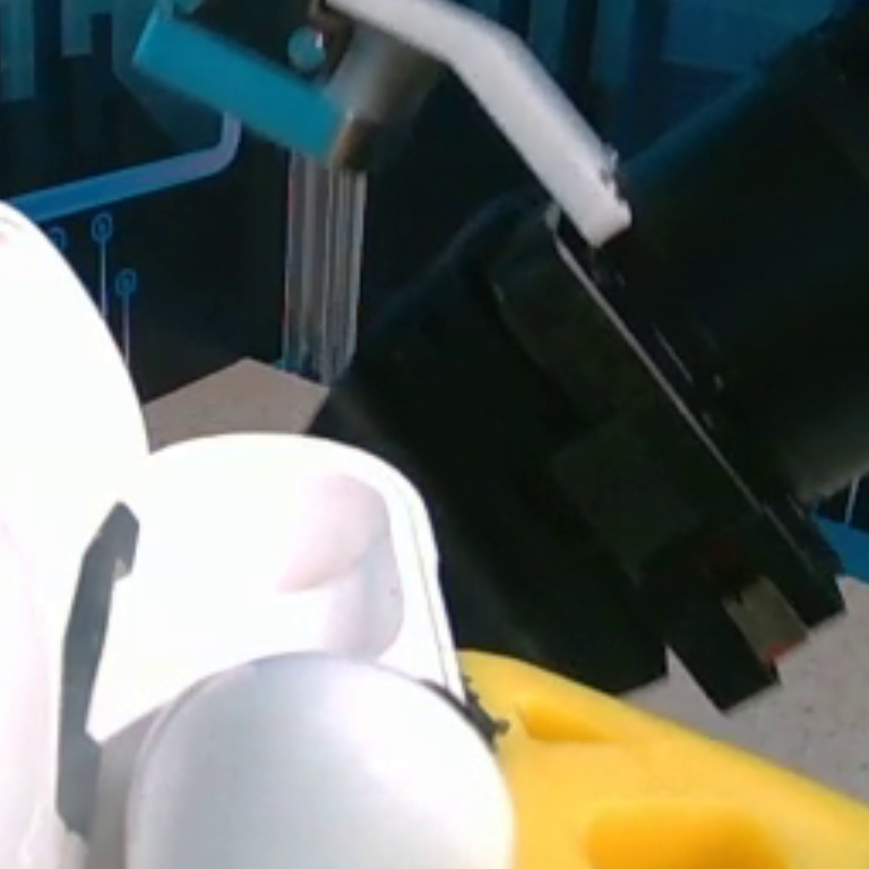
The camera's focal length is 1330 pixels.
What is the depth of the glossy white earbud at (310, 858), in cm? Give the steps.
Actual size ≈ 1.8 cm
Opposite edges: (127, 858), (510, 858)
Size in the image = 510 - 127 = 383 px
Depth = focal length · actual size / size in the image = 1330 · 1.8 / 383 = 6.3 cm
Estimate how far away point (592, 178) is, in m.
0.183
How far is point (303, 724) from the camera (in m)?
0.061
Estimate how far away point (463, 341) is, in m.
0.179
